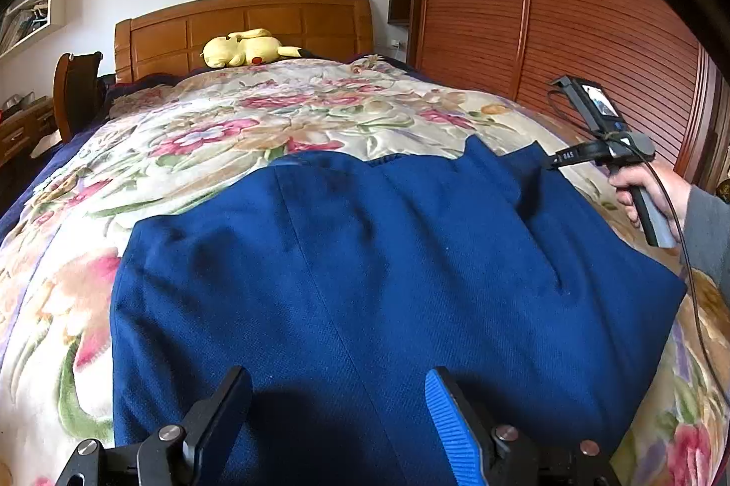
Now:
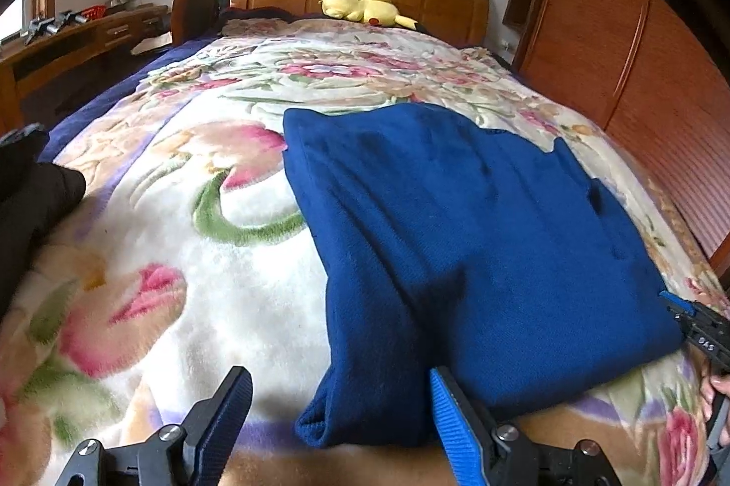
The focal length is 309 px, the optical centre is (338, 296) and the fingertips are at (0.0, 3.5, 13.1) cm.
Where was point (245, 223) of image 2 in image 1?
[97, 414]
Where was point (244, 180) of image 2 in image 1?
[91, 351]
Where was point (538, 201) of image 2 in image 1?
[446, 247]
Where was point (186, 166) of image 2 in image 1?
[48, 335]
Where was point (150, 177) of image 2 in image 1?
[22, 357]
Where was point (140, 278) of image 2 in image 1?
out of view
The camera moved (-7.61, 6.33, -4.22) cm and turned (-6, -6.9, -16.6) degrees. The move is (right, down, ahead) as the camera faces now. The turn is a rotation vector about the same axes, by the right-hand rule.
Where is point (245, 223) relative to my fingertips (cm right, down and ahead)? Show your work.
In image 1: (97, 414)
Lens distortion: too large to triangulate
Depth ~ 19.4 cm
Right of the camera ~ -6.1 cm
Down from the camera ~ -4.8 cm
From the fingertips = (right, down, depth) - fingertips = (-6.1, -4.8, 19.4) - (0.0, 3.5, 13.1) = (-6.1, -8.3, 6.3) cm
Would closing now pinch that exact spot? no
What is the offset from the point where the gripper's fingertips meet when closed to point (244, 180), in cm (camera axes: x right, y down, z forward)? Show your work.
In image 1: (91, 351)
Lens distortion: too large to triangulate
Depth ~ 22.1 cm
Right of the camera ~ -7.3 cm
Down from the camera ~ -9.1 cm
From the fingertips = (right, down, depth) - fingertips = (-7.3, -9.1, 22.1) - (0.0, 3.5, 13.1) = (-7.3, -12.6, 9.0) cm
Would closing now pinch that exact spot? no
